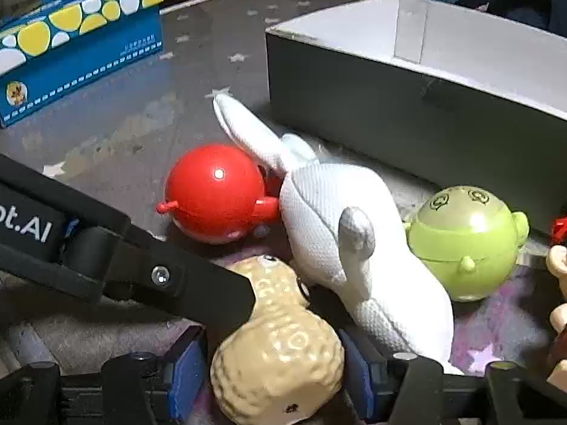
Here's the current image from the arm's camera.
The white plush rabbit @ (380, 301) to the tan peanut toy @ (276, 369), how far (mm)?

45 mm

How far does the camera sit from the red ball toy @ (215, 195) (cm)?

20.1 cm

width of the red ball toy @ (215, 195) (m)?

0.047 m

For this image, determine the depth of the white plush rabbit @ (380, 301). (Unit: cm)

14.1 cm

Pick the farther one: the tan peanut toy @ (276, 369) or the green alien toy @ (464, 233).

The green alien toy

